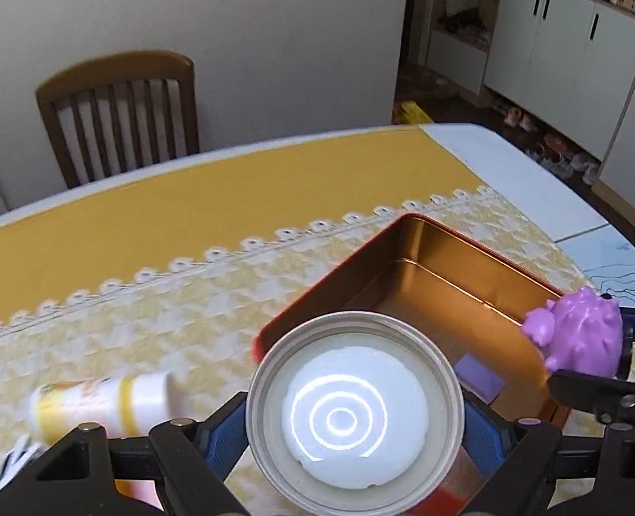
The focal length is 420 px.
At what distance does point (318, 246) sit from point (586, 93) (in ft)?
6.689

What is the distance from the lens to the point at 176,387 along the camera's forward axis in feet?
0.871

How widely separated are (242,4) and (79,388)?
104.5 centimetres

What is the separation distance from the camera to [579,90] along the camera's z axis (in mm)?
1727

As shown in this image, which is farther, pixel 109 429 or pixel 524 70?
pixel 524 70

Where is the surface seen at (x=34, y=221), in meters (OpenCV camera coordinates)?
(-0.345, -0.052, 0.430)

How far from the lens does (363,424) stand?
12.7cm

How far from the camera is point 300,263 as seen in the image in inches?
14.86

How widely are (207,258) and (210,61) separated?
2.831 ft

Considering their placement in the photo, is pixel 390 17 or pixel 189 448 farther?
pixel 390 17

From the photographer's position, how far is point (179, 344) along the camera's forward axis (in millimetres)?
313

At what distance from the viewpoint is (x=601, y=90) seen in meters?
1.601

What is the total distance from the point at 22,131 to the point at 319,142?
2.967ft

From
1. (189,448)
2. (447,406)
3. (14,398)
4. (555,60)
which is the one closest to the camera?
(189,448)

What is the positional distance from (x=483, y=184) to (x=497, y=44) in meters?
2.230

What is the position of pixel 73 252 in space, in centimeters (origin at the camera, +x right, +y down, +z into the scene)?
(-25.5, -1.1, 38.9)

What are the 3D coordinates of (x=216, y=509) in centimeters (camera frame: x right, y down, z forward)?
(-1.8, 4.2, 6.1)

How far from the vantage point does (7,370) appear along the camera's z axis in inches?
11.30

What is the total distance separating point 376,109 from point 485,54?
147.3cm

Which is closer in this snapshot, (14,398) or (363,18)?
(14,398)

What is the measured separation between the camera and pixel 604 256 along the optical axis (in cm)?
40.1

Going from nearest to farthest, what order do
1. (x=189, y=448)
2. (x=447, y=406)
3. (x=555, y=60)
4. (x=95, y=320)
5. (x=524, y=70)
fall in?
(x=189, y=448) → (x=447, y=406) → (x=95, y=320) → (x=555, y=60) → (x=524, y=70)

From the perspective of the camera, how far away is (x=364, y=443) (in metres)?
0.124
